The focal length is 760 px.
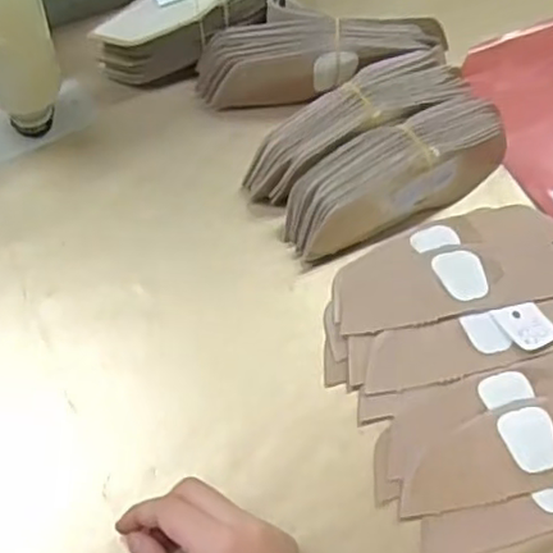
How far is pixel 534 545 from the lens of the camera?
448 mm

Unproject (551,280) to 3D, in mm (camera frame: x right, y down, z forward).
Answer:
(186, 3, 530)

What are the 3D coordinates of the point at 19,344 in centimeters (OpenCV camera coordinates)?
(-16.6, 4.4, 48.1)

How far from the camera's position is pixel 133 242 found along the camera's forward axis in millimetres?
531

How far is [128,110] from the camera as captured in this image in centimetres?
58.4

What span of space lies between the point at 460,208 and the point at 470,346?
11.7 cm

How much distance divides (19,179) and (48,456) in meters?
0.205

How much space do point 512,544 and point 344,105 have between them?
11.86 inches

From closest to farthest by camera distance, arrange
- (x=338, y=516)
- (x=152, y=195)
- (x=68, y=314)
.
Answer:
(x=338, y=516) → (x=68, y=314) → (x=152, y=195)

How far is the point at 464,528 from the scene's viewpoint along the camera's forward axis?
44.8cm

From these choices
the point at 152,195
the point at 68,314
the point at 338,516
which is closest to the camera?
the point at 338,516

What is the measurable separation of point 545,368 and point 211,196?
255mm

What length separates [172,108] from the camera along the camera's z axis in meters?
0.587

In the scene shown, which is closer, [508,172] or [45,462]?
[45,462]

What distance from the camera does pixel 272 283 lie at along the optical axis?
1.715 ft

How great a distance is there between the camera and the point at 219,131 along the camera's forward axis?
0.579m

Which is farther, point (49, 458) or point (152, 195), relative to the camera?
point (152, 195)

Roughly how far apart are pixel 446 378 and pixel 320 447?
92 millimetres

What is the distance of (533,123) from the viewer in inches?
23.79

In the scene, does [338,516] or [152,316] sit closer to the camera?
[338,516]

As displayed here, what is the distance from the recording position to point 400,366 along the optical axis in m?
0.491

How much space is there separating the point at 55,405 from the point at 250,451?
125 mm

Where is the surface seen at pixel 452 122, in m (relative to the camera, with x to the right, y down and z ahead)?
(0.121, -0.107, 0.538)
